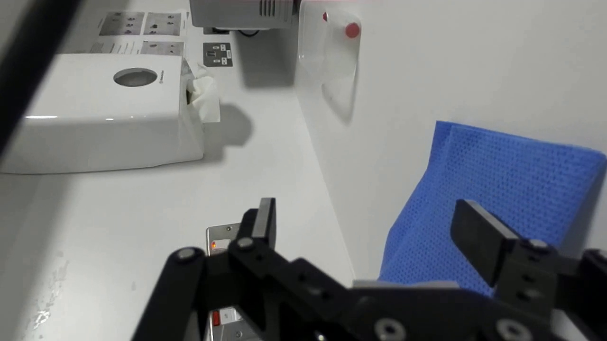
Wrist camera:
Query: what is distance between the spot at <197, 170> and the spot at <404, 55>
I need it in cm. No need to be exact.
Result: They're about 49 centimetres apart.
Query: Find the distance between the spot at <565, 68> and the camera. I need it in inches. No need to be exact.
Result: Around 8 inches.
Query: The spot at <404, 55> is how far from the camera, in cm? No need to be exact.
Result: It's 37 centimetres away.
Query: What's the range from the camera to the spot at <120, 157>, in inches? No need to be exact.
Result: It's 27 inches away.
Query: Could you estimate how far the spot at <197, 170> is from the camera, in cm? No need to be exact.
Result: It's 72 centimetres away.
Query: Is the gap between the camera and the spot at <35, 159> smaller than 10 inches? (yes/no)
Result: No.
